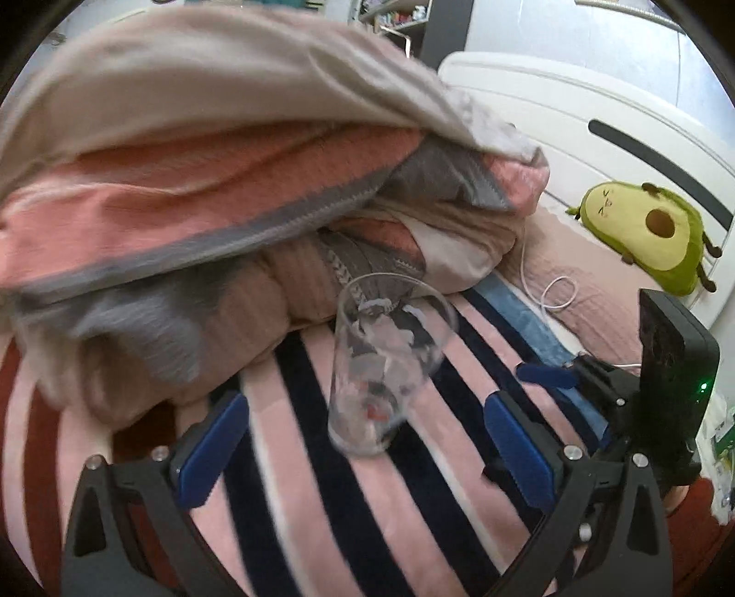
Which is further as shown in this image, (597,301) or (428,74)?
(597,301)

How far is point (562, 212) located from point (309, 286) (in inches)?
28.16

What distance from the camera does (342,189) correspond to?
23.4 centimetres

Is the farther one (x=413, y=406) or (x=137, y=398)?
(x=413, y=406)

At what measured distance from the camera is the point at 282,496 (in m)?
0.167

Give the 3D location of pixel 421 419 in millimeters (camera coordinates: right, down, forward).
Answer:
(48, 98, 237)

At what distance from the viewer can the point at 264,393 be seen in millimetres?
230

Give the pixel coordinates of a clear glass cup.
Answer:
(379, 368)

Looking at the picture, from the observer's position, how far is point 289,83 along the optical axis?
13.9cm

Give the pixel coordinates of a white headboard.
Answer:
(574, 120)

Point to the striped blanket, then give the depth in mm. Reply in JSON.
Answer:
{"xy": [414, 505], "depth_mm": 177}

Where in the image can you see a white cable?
(551, 294)

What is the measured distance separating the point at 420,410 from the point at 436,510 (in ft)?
0.311

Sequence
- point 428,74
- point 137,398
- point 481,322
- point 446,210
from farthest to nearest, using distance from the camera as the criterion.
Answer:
1. point 481,322
2. point 446,210
3. point 428,74
4. point 137,398

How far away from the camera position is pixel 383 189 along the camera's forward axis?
272 millimetres

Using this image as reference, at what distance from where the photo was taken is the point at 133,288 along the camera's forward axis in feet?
0.413

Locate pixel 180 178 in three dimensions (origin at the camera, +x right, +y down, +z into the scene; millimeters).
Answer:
(-134, -95, 153)

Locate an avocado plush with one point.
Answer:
(643, 230)

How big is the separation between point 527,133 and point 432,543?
43.75 inches

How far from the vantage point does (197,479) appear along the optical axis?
6.3 centimetres

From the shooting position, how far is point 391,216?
0.981 ft

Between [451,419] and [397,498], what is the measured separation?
0.093 meters
